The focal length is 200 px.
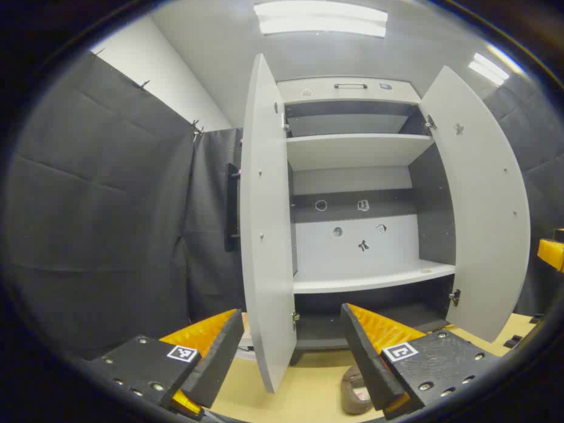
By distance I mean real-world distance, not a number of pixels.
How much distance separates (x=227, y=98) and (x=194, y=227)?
91.94 inches

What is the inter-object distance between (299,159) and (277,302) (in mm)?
576

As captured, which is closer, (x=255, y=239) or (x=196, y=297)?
(x=255, y=239)

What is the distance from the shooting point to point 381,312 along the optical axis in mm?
515

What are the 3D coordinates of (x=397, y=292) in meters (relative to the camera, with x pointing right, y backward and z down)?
(0.441, -0.585, 0.353)

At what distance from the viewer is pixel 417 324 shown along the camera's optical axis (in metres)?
0.360

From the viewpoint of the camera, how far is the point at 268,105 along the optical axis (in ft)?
1.146

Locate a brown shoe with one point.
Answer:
(353,389)

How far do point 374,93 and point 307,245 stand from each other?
2.334 ft

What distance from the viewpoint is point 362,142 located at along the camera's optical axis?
547 mm

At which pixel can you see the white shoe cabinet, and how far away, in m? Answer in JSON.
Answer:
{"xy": [350, 152], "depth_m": 0.626}

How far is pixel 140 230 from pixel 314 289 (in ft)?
2.778

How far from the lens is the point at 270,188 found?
12.52 inches

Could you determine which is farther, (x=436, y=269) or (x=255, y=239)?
(x=436, y=269)

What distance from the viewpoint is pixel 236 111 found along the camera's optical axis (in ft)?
8.614

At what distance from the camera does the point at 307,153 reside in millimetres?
646

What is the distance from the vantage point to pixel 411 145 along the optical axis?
51.6cm

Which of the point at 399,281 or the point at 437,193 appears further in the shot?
the point at 437,193

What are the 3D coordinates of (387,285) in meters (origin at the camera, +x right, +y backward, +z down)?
(0.258, -0.394, 0.207)
